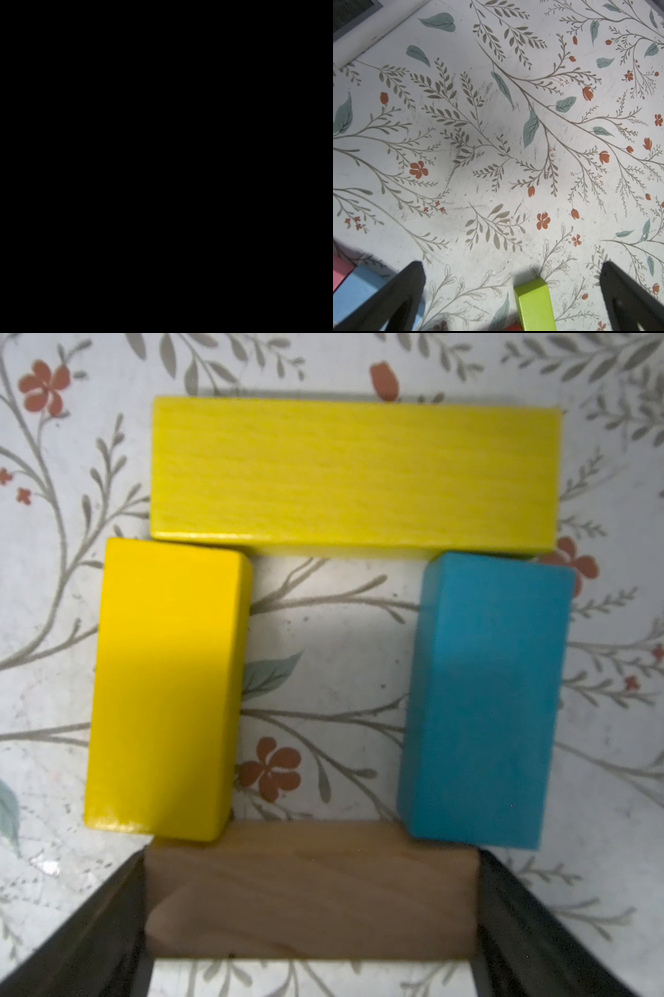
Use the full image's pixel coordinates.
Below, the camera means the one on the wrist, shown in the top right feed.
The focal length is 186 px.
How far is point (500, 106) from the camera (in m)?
0.189
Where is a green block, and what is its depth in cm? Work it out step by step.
Location: (532, 304)
Opposite edges: (517, 309), (551, 303)
Span in pixels = sqrt((551 - 517)^2 + (309 - 303)^2) = 35 px
Physical span: about 3.2 cm
Distance = focal length * physical span / span in pixels = 186 * 3.2 / 35 = 17.0 cm
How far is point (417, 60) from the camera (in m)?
0.169
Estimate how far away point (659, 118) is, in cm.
25.6
